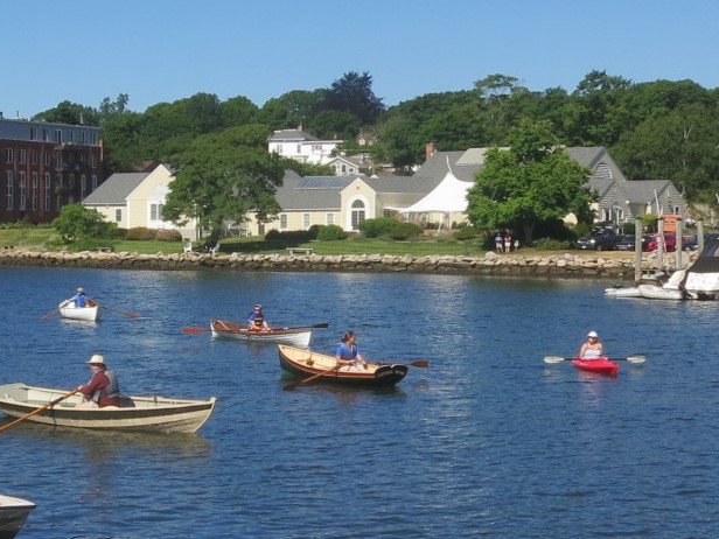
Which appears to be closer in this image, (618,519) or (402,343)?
(618,519)

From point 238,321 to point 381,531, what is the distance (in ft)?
134

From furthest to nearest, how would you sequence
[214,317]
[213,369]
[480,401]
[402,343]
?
[214,317], [402,343], [213,369], [480,401]

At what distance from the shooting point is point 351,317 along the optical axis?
67439 millimetres

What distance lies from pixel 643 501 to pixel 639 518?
1.43 m

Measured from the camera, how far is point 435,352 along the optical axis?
5318 centimetres

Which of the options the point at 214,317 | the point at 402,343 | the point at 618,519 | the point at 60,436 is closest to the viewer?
the point at 618,519

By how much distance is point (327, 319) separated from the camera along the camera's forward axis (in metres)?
67.7

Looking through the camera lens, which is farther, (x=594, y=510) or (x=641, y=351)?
(x=641, y=351)

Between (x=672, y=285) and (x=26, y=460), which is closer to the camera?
(x=26, y=460)

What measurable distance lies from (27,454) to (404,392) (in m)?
13.2

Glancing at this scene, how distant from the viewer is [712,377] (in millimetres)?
45893

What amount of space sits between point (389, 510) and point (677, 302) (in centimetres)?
5225

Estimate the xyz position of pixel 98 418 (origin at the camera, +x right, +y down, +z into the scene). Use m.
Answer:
(-6.37, 3.63, 33.52)

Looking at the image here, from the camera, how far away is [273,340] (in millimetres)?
54076

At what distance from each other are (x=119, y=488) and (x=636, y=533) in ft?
35.3

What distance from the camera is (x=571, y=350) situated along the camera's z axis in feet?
177

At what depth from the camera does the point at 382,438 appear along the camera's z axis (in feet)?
113

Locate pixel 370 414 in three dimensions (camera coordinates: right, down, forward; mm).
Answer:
(305, 4003, 37780)

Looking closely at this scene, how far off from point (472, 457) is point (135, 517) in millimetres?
8949

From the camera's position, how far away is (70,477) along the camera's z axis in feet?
98.1

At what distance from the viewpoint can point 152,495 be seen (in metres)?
28.4

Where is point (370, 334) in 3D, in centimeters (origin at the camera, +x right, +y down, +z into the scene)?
(49, 284, 6015)
